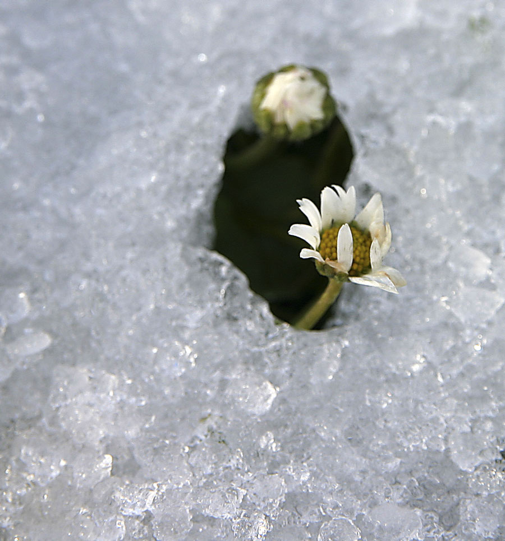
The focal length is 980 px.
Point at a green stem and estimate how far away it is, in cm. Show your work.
Pixel: (253, 153)
Opposite edges: (226, 167), (279, 140)
Span in the image = sqrt((279 - 226)^2 + (167 - 140)^2) = 59 px
Physical span ≈ 1.0 cm
Distance = focal length * physical span / span in the image = 980 * 1.0 / 59 = 16.6 cm
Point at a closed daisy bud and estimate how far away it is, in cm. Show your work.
Pixel: (293, 103)
Opposite edges: (252, 110), (331, 97)
Span in the image = sqrt((331 - 252)^2 + (110 - 97)^2) = 80 px
Physical span ≈ 1.3 cm
Distance = focal length * physical span / span in the image = 980 * 1.3 / 80 = 15.9 cm
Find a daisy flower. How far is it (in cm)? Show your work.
Pixel: (348, 239)
Opposite edges: (307, 199), (397, 292)
Span in the image = sqrt((397 - 307)^2 + (292 - 199)^2) = 129 px
Physical span ≈ 1.8 cm
Distance = focal length * physical span / span in the image = 980 * 1.8 / 129 = 13.7 cm
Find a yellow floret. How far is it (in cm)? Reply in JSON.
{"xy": [358, 247], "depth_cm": 13.9}
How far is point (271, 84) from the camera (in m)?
0.15
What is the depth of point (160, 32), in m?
0.17
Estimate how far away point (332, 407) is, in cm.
14.1
